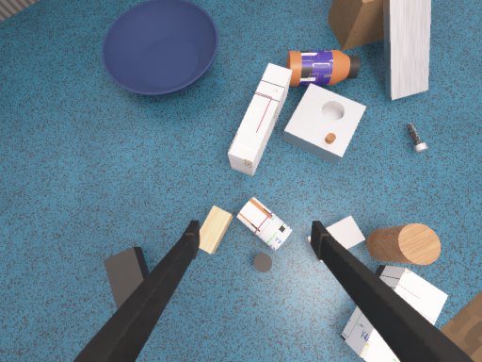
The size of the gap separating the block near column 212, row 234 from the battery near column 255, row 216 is 0.7 centimeters.
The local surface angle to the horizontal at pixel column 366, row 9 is 90°.
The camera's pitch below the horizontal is 74°.
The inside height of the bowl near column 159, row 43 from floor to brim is 3.5 centimeters.
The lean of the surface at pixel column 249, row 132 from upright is 90°.
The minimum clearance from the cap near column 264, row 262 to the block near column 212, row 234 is 4.8 centimeters.
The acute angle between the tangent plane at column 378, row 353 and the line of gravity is 90°.
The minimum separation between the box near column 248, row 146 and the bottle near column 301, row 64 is 0.6 centimeters.
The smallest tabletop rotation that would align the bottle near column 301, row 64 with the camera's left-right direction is 0°.
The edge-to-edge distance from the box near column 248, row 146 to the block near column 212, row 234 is 5.9 centimeters.
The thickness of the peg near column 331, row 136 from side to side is 1.1 centimeters.
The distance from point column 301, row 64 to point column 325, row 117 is 7.7 centimeters.
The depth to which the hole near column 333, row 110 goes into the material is 1.2 centimeters.
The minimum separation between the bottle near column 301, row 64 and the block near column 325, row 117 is 0.5 centimeters.
